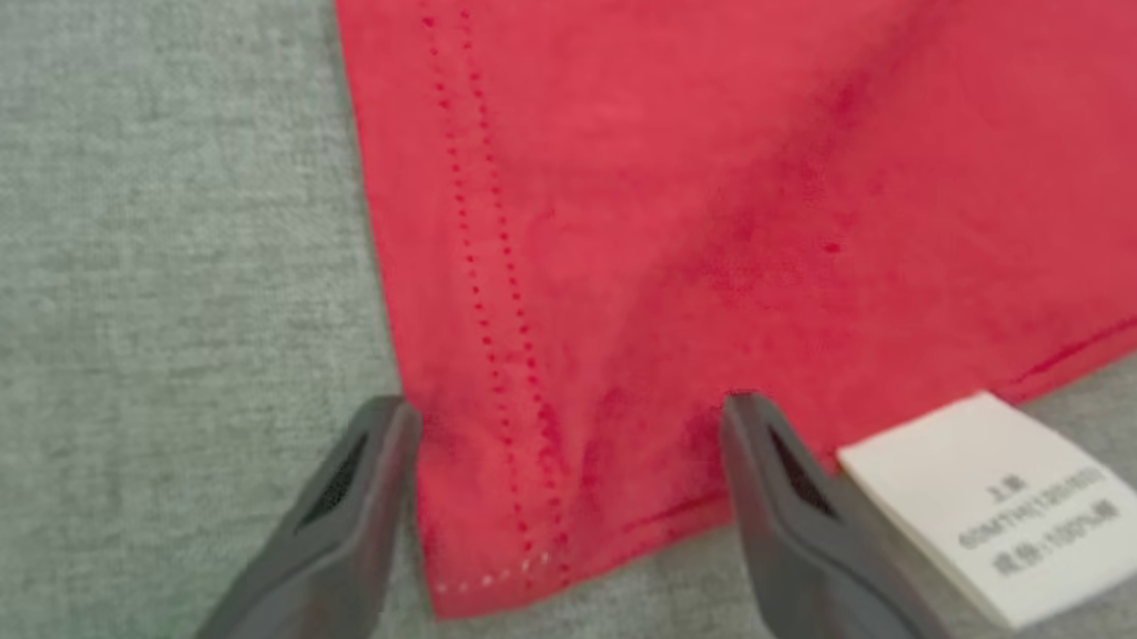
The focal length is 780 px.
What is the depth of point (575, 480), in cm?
9.7
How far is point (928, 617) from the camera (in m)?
0.068
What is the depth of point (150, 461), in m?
0.087
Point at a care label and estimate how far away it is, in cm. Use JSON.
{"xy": [1007, 513], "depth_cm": 9.2}
